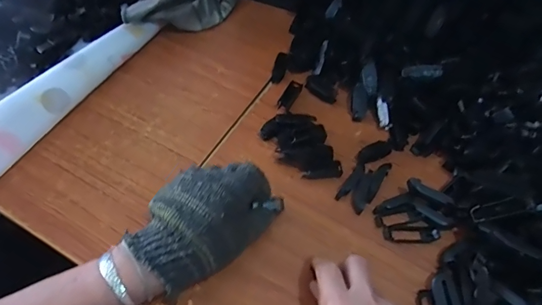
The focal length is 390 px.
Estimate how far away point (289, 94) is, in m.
0.517
